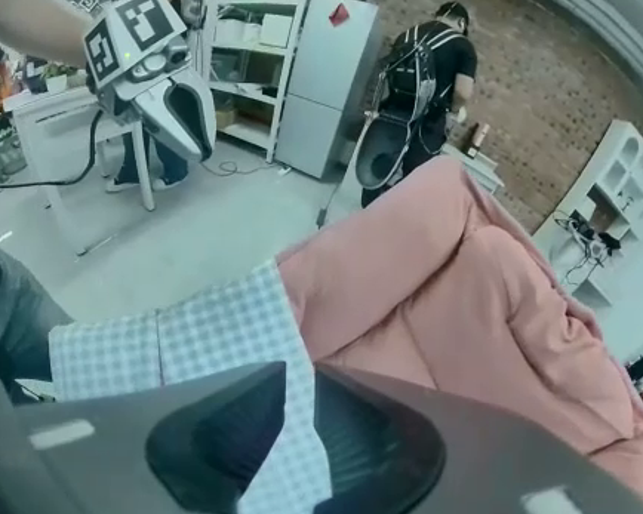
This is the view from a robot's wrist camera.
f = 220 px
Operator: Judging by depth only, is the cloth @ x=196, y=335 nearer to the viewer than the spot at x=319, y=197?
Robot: yes
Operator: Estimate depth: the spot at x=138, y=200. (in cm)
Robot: about 117.8 cm
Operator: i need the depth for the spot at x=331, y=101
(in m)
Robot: about 1.522 m
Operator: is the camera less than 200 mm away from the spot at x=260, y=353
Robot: no
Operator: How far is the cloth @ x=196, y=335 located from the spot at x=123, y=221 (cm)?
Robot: about 129.2 cm
